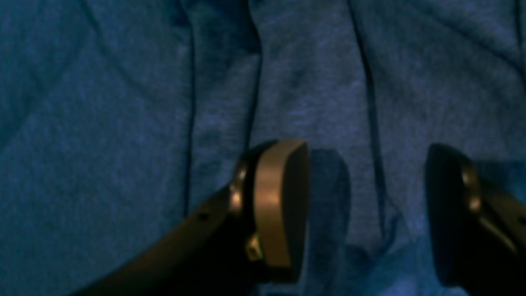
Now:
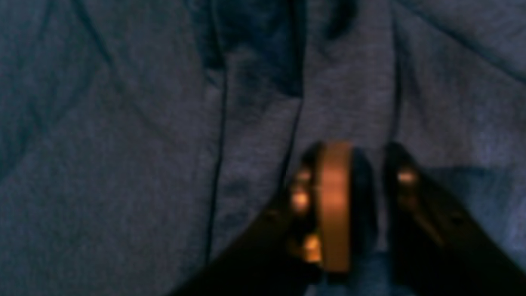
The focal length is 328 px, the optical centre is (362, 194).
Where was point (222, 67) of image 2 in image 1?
[188, 25]
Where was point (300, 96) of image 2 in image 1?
[259, 52]
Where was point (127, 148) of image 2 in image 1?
[115, 107]
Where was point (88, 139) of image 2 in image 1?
[82, 100]
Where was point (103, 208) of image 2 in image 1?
[97, 163]
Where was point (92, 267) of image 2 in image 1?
[89, 218]
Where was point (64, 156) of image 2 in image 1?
[62, 117]
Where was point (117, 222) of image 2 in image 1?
[109, 176]
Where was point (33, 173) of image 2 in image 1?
[36, 133]
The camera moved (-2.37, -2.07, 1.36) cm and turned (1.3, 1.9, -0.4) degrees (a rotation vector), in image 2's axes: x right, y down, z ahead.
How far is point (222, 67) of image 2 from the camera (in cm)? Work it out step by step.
Same point in image 1: (188, 25)
Lens distortion: small
With the camera's turn undone = (188, 25) rotated by (-1.3, -1.9, 0.4) degrees = (177, 30)
Disparity in x = 177 - 222 = -45 px
Pixels from centre = 177 - 362 = -185 px
Depth = (focal length * move right - pixels from centre * move ahead) / disparity = (328 * (-2.37) - (-185) * 1.36) / (-45) = (-777.36 - (-251.6)) / (-45) = -525.76 / (-45) = 11.7 cm
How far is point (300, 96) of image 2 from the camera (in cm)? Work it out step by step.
Same point in image 1: (259, 52)
Lens distortion: small
With the camera's turn undone = (259, 52) rotated by (-1.3, -1.9, 0.4) degrees = (249, 59)
Disparity in x = 249 - 300 = -51 px
Pixels from centre = 249 - 362 = -113 px
Depth = (focal length * move right - pixels from centre * move ahead) / disparity = (328 * (-2.37) - (-113) * 1.36) / (-51) = (-777.36 - (-153.68)) / (-51) = -623.68 / (-51) = 12.2 cm
